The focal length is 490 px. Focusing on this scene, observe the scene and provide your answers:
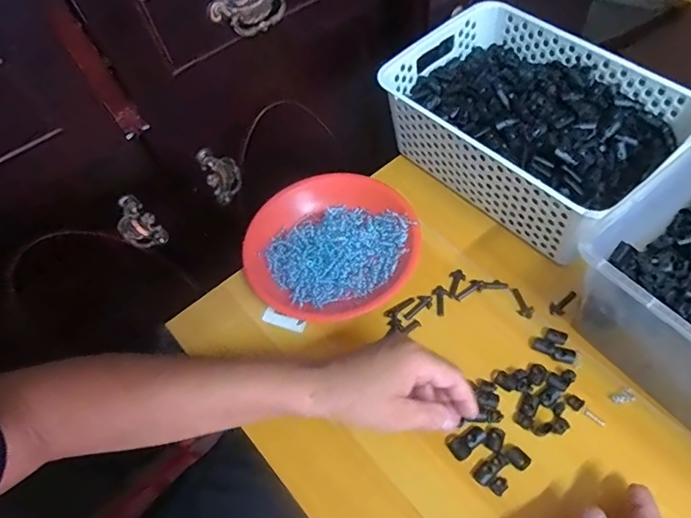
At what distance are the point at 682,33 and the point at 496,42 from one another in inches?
46.76

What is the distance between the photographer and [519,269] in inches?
20.92

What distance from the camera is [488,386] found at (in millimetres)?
463

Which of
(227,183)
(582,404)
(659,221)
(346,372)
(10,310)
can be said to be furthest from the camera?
(227,183)

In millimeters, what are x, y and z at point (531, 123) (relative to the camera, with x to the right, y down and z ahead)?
(201, -144, 522)

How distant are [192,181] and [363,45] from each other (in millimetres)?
260

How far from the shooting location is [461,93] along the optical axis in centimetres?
58.7

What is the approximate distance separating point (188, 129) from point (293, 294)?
0.216 meters

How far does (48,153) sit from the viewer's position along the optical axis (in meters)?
0.482

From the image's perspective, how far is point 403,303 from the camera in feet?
1.724

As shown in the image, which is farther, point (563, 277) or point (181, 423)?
point (563, 277)

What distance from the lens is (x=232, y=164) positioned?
0.621 meters

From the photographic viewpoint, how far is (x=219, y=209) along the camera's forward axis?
648 mm

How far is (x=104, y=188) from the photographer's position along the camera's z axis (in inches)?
21.49

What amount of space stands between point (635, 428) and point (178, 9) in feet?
1.836

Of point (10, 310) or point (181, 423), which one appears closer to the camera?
point (181, 423)

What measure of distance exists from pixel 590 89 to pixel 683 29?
1.225 m

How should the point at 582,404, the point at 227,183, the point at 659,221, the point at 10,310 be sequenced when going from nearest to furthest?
the point at 582,404, the point at 659,221, the point at 10,310, the point at 227,183

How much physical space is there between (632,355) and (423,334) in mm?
204

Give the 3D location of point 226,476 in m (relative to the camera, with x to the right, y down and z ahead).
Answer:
(-0.132, 0.245, 0.552)

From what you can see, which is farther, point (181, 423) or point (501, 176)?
point (501, 176)

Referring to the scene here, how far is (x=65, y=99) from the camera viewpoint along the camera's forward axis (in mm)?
462

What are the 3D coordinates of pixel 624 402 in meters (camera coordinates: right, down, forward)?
(0.262, 0.134, 0.439)
